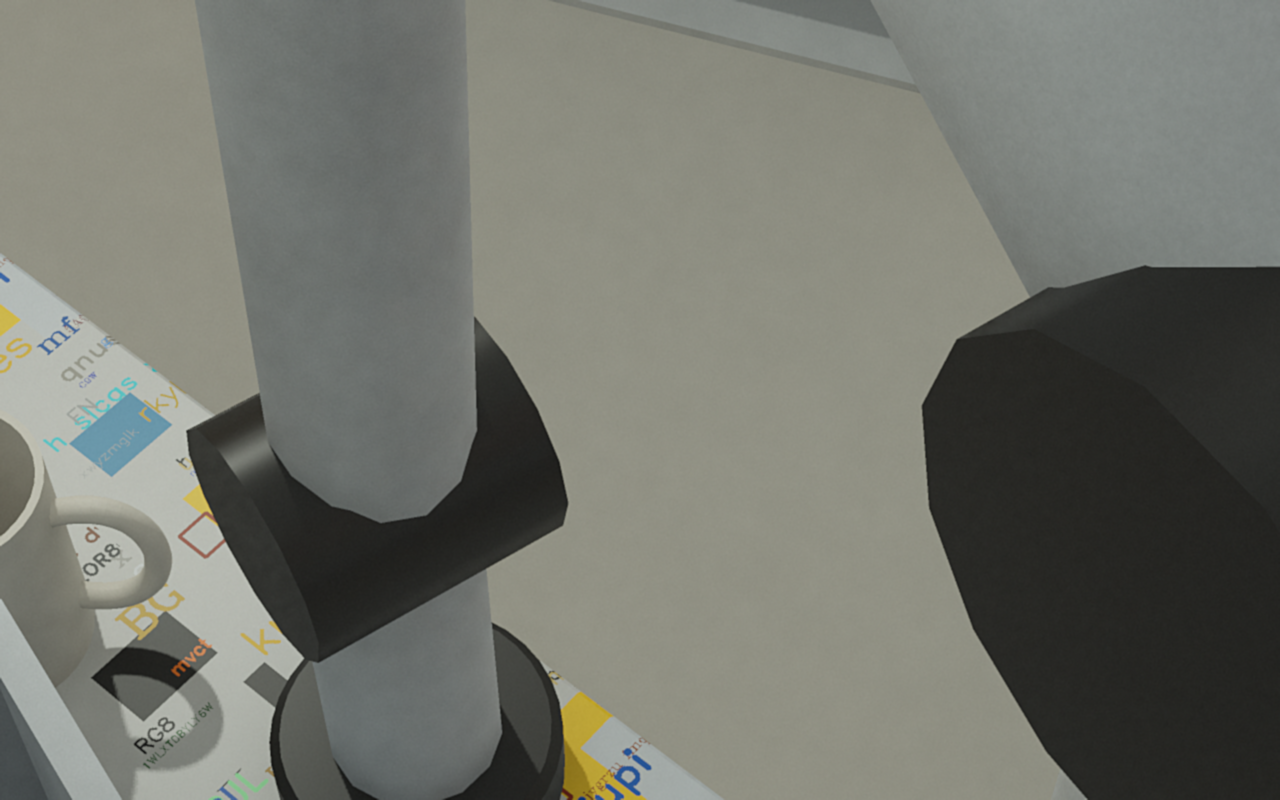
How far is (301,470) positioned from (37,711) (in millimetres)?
150

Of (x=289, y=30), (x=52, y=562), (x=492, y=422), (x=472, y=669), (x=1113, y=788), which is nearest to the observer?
(x=1113, y=788)

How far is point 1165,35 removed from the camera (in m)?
0.256

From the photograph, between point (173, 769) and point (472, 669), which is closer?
point (472, 669)

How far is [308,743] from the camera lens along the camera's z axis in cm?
86.1

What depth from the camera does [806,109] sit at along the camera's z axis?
6.963 feet

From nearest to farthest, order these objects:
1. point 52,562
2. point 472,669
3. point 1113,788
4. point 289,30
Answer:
1. point 1113,788
2. point 289,30
3. point 472,669
4. point 52,562

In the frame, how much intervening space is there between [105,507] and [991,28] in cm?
63.7

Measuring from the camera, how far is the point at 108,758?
89.7cm

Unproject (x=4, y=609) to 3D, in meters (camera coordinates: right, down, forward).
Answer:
(-0.203, 0.067, 0.794)

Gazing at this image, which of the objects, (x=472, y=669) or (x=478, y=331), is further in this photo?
(x=472, y=669)

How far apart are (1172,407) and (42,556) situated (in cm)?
67.1

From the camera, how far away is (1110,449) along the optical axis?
257 mm

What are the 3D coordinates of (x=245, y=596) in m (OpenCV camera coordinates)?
(-0.148, 0.074, 0.936)

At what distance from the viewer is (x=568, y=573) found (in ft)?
6.084

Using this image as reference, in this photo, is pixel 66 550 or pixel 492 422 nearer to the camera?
pixel 492 422

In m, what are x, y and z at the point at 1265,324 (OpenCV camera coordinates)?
(0.063, -0.008, 0.250)

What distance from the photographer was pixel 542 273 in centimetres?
201.9

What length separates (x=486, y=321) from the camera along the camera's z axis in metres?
1.991

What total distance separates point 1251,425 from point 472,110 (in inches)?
75.04

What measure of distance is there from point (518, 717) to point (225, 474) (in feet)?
0.655

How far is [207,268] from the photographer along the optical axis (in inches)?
79.59

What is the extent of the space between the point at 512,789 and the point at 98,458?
235 millimetres
